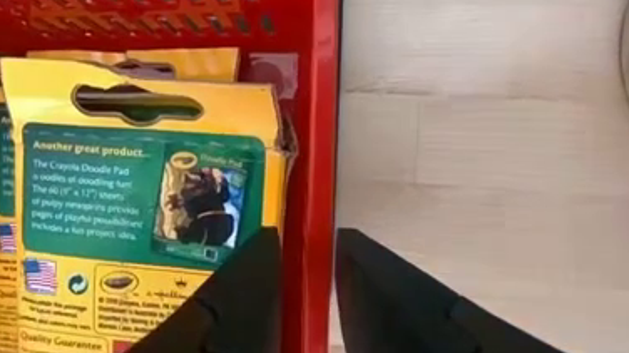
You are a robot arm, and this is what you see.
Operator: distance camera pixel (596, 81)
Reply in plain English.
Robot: Measured from the camera, pixel (596, 81) is 287 millimeters away.
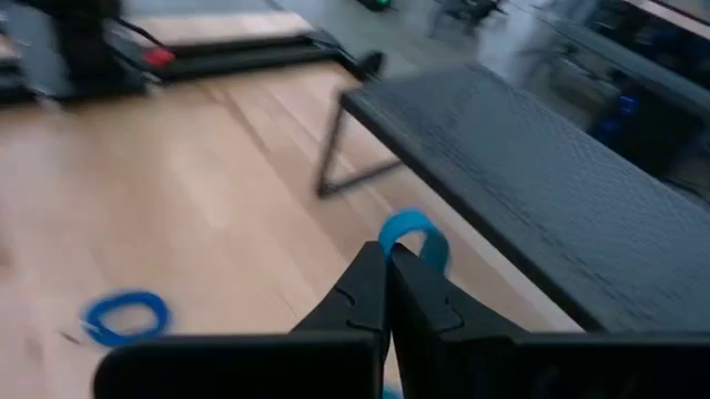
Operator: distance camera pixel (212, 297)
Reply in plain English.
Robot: Measured from the camera, pixel (212, 297) is 300 millimeters away.
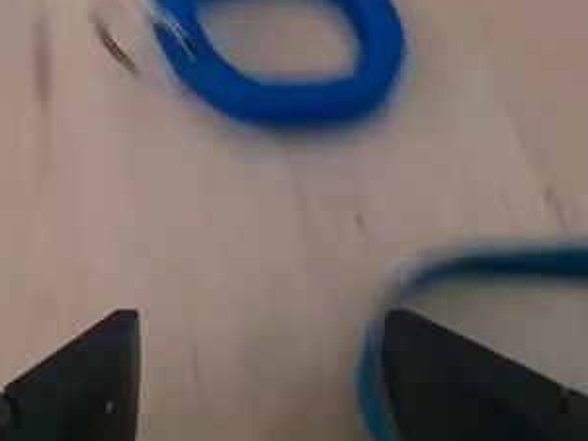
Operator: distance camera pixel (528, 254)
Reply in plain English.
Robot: Measured from the camera, pixel (528, 254) is 130 millimeters away.
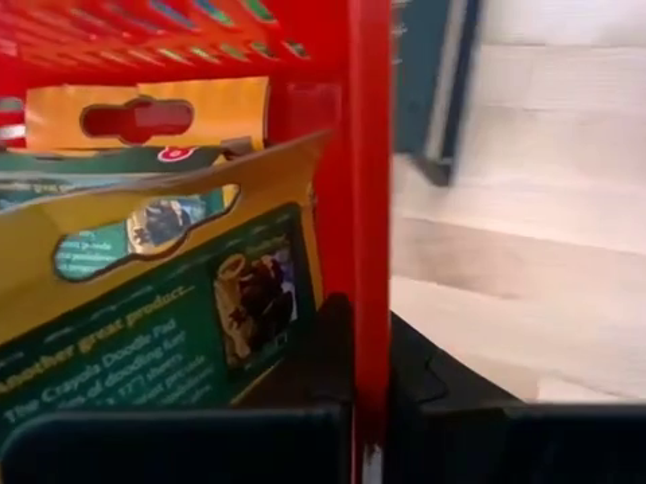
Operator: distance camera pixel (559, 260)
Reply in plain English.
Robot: Measured from the camera, pixel (559, 260) is 316 millimeters away.
